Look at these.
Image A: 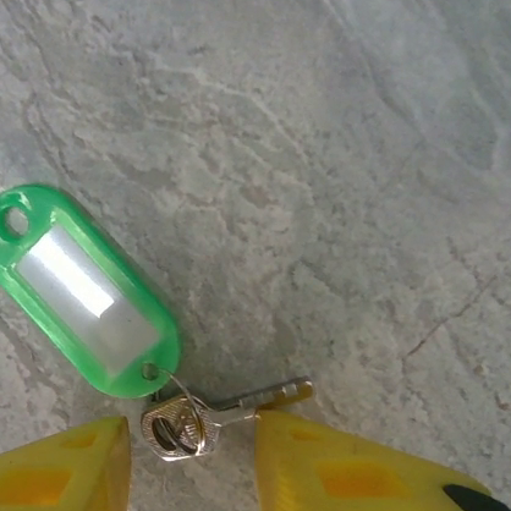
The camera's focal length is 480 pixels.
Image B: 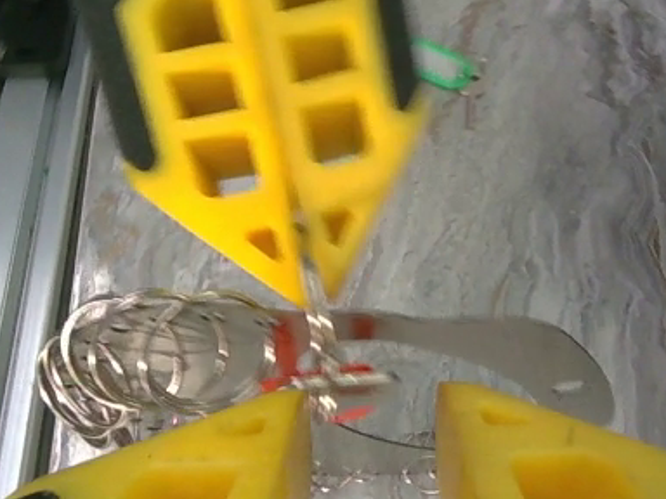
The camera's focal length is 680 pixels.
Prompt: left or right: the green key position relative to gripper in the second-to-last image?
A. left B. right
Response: A

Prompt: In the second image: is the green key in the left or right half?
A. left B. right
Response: B

